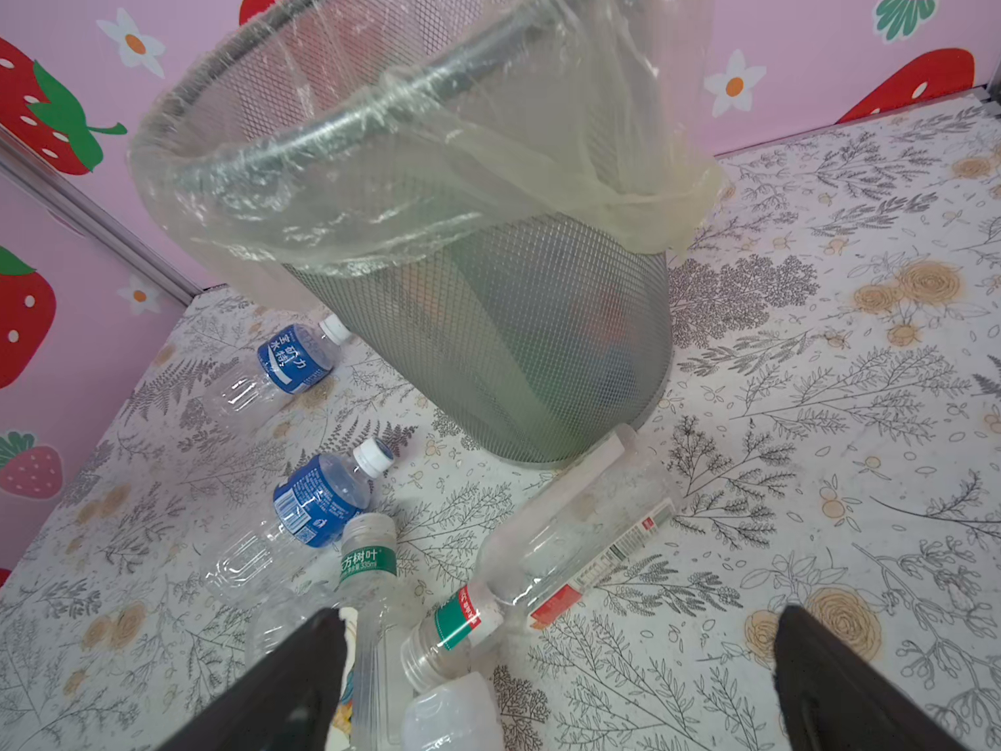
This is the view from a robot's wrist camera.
Q: Does the blue-labelled bottle at [255, 560] appear somewhere other than right of the photo's centre?
A: yes
Q: If I add a logo on one half, which half keeps it off the blue-labelled bottle at [255, 560], left or right?
A: right
